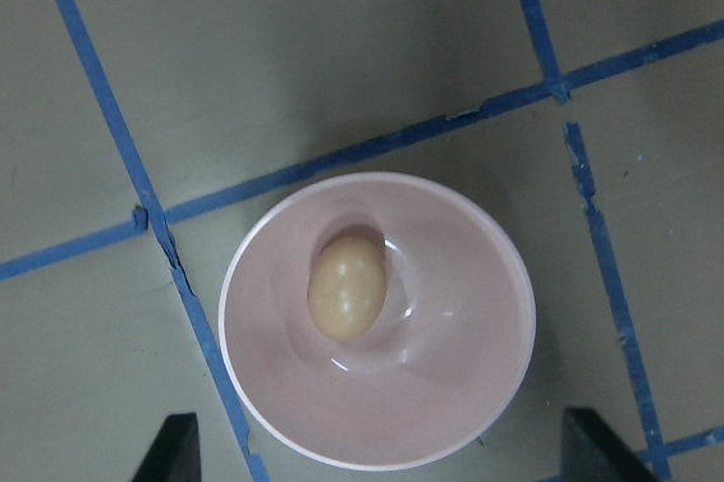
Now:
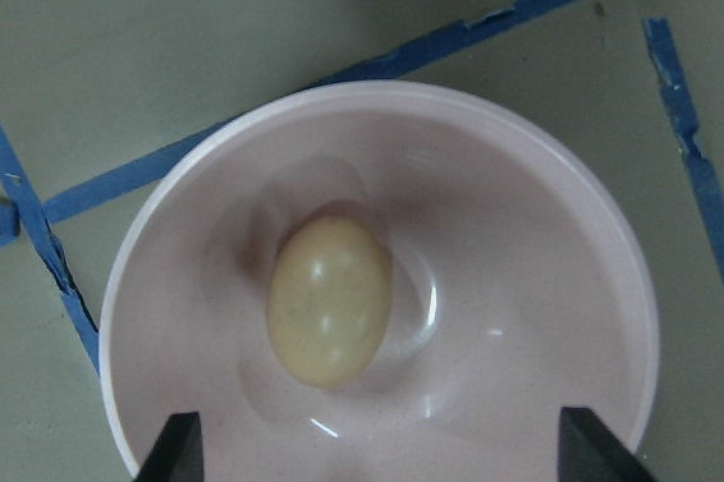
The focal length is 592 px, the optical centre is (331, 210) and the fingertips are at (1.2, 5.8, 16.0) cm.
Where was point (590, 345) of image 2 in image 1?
[502, 325]
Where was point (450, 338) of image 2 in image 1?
[421, 315]
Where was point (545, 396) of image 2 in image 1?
[475, 355]
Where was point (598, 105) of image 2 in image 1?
[530, 174]
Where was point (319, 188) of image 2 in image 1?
[345, 218]
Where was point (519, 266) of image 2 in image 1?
[465, 274]
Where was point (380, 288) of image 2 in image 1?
[379, 283]
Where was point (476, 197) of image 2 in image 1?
[441, 230]
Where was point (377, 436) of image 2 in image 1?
[372, 373]
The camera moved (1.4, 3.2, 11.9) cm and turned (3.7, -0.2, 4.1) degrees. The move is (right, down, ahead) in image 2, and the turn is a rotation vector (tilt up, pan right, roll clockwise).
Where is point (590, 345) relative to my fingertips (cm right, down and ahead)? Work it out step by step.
In image 1: (502, 325)
Lens distortion: small
Without the rotation = (502, 325) rotated by (-3.7, 0.2, -4.1) degrees = (516, 352)
Shift in x = 516 − 590 = -74 px
Pixels from centre = 516 − 331 = 185 px
Depth = (focal length × move right − pixels from centre × move ahead) ÷ shift = (592 × 1.4 − 185 × 11.9) ÷ (-74) = (828.8 − 2201.5) ÷ (-74) = -1372.7 ÷ (-74) = 18.6 cm
Right of the camera = (x − centre x) × depth ÷ focal length = (590 − 331) × 18.6 ÷ 592 = 8.1 cm
Down from the camera = (y − centre y) × depth ÷ focal length = (345 − 210) × 18.6 ÷ 592 = 4.2 cm
From the fingertips = (right, down, depth) − fingertips = (8.1, 4.2, 18.6) − (1.2, 5.8, 16.0) = (6.9, -1.6, 2.6) cm
Between the fingers? no
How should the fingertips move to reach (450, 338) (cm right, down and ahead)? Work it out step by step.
In image 1: (421, 315)
Lens distortion: small, but the point shifts too little to triangulate reliably
Estimated depth ≈ 22.4 cm
Right of the camera = (x − centre x) × depth ÷ focal length = (450 − 331) × 22.4 ÷ 592 = 4.5 cm
Down from the camera = (y − centre y) × depth ÷ focal length = (338 − 210) × 22.4 ÷ 592 = 4.8 cm
From the fingertips = (right, down, depth) − fingertips = (4.5, 4.8, 22.4) − (1.2, 5.8, 16.0) = (3.3, -1.0, 6.4) cm
Between the fingers? no
